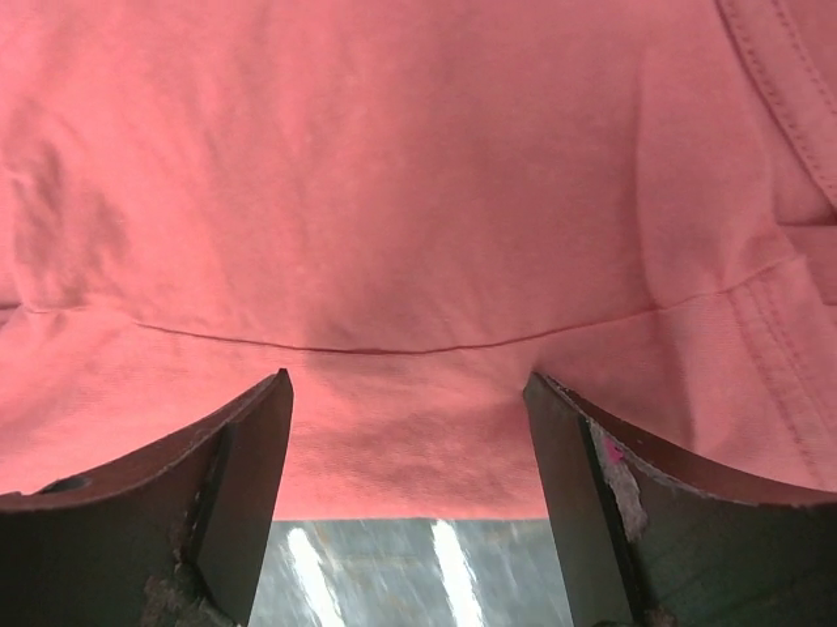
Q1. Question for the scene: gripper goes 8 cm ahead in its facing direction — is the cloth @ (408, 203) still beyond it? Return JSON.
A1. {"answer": false}

